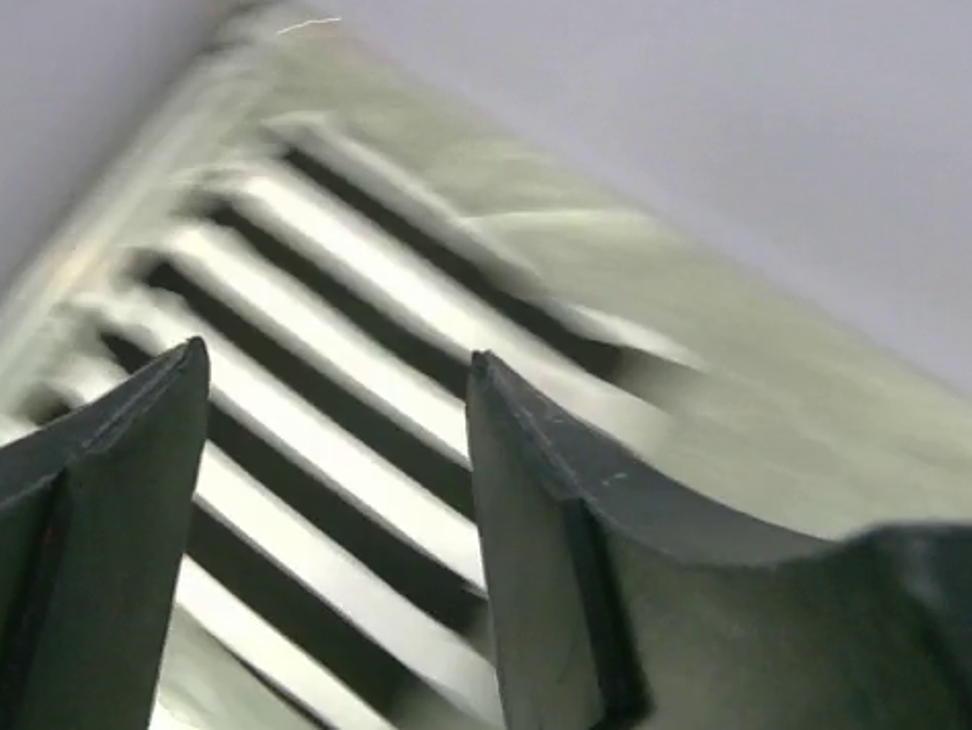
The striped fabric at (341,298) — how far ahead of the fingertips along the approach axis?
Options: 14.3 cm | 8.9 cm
14.3 cm
